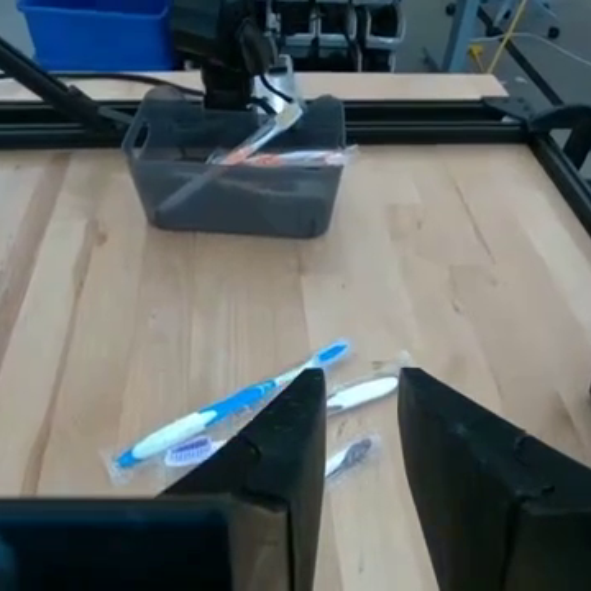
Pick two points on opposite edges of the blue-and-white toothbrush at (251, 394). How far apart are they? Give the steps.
Real size ≈ 19.1 cm
Edges: (111, 465), (348, 347)
Apparent size = √((348 − 111)² + (465 − 347)²) = 265 px
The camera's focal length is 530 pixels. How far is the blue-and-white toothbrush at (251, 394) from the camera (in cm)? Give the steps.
Distance = focal length × real size ÷ apparent size = 530 × 19.1 ÷ 265 = 38.2 cm
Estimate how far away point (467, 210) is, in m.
0.55
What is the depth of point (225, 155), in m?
0.52
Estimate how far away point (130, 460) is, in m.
0.35
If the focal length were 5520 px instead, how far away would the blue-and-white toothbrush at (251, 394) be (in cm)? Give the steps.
Distance = focal length × real size ÷ apparent size = 5520 × 19.1 ÷ 265 = 397.9 cm
